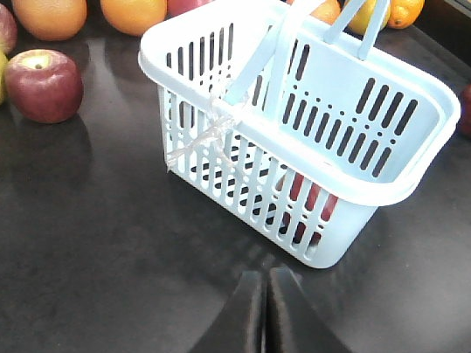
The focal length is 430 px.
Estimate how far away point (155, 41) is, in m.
0.398
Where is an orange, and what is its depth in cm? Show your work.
Pixel: (131, 17)
Edge pixels: (105, 18), (164, 18)
Size in pixels = 164 − 105 = 59 px
True size ≈ 8.4 cm
Depth = focal length × true size / size in pixels = 430 × 8.4 / 59 = 61.2 cm
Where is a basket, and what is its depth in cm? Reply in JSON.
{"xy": [300, 126], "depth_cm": 53.9}
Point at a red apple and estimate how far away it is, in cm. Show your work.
Pixel: (42, 78)
Edge pixels: (44, 49), (44, 122)
Size in pixels = 122 − 49 = 73 px
True size ≈ 8.3 cm
Depth = focal length × true size / size in pixels = 430 × 8.3 / 73 = 48.9 cm
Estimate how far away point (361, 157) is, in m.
0.515
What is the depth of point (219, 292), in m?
0.409
